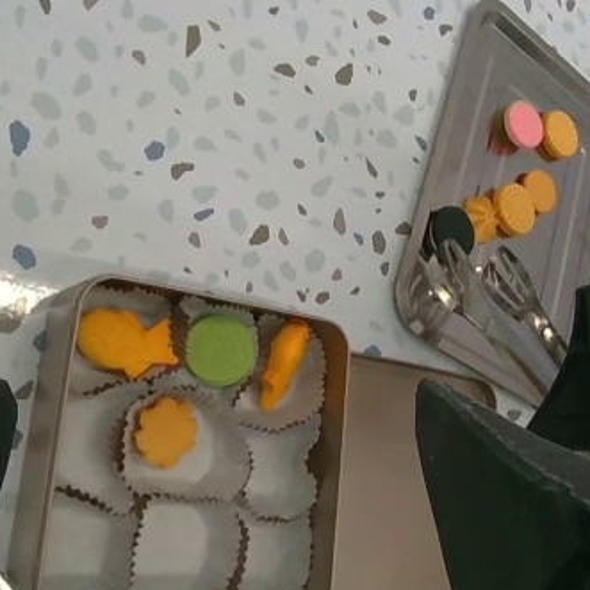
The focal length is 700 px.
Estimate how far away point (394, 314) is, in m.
0.552
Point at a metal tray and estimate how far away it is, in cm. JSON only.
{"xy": [507, 65], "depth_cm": 66.6}
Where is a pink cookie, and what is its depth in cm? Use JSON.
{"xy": [521, 120], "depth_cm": 64.4}
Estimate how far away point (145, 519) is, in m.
0.410
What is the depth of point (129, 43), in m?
0.467
